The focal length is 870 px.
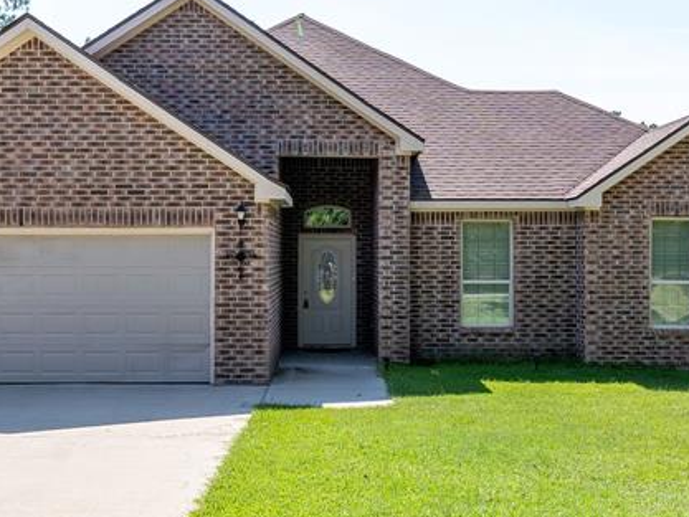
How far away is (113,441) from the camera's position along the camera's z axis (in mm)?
8860

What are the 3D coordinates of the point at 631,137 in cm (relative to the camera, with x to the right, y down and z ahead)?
(579, -244, 1749)

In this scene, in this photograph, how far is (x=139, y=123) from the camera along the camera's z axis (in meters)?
12.2

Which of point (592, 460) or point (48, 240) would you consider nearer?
point (592, 460)

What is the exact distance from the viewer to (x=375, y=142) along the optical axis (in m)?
14.3

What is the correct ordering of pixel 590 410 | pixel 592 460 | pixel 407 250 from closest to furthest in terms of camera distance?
pixel 592 460
pixel 590 410
pixel 407 250

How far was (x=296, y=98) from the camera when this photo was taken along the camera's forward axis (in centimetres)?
1443

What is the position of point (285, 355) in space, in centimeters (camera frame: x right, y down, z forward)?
(-110, 179, 1601)

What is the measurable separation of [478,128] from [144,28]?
6.93 meters

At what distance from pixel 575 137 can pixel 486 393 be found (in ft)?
24.9

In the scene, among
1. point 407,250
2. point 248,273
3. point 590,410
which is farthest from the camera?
point 407,250

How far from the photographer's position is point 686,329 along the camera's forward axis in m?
14.7

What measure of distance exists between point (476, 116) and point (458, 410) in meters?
9.17

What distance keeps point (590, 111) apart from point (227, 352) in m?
10.2

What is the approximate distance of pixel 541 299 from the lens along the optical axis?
1522 cm

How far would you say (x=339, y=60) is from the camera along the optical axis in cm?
1874

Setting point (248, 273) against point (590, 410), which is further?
point (248, 273)

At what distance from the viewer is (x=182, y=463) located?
791 centimetres

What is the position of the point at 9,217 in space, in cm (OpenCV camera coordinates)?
(-466, -58, 1202)

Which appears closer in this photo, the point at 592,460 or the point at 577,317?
the point at 592,460

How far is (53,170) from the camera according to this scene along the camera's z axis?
12.1 metres

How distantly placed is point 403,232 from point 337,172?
8.79 feet

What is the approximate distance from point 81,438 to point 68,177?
443cm
